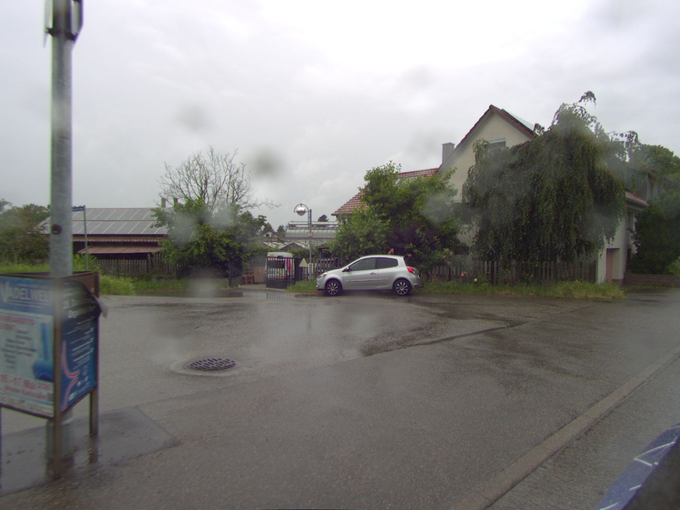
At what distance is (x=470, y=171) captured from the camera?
18571 millimetres

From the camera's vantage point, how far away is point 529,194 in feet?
54.5

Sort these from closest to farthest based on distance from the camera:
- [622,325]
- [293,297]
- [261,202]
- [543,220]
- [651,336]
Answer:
[651,336], [622,325], [293,297], [543,220], [261,202]

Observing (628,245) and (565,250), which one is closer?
(565,250)

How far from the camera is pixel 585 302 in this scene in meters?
13.7

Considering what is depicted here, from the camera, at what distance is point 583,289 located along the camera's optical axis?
16528 millimetres

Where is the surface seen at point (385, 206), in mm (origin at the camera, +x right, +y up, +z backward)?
(2153, 2228, -20491)

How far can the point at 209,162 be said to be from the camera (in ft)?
98.8

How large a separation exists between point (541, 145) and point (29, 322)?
17356mm

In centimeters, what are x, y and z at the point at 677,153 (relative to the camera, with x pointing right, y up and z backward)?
(4017, 1171, -5357)

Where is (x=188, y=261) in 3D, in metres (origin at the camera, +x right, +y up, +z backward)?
(-7.38, -0.31, -19.94)

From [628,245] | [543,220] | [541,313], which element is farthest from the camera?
[628,245]

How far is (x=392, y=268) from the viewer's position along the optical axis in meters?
15.7

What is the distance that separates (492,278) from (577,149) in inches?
218

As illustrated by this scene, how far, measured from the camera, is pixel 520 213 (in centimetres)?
1662

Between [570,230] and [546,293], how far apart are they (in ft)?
7.82

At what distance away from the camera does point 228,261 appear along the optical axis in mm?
20455

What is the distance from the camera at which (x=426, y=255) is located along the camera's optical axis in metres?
17.9

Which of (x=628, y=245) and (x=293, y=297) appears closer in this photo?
(x=293, y=297)

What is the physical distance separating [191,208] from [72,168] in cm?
1795

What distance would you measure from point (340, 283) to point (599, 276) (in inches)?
439

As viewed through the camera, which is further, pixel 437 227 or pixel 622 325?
pixel 437 227

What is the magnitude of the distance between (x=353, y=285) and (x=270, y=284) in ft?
20.1
